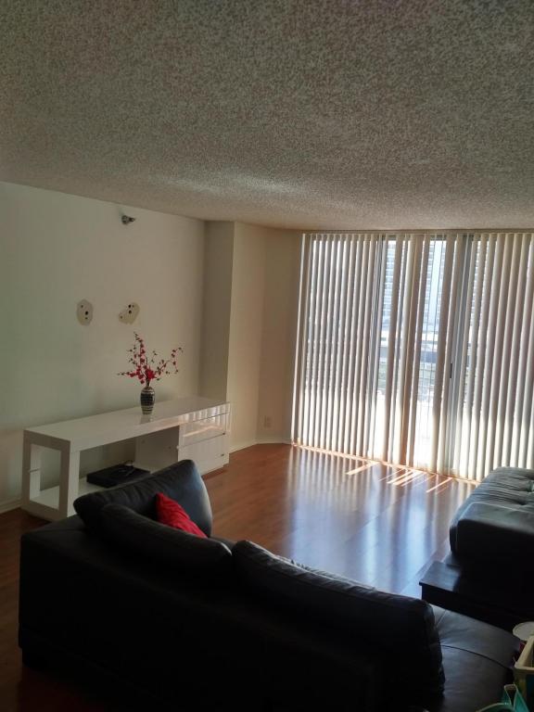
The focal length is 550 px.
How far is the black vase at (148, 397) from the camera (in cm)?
496.3
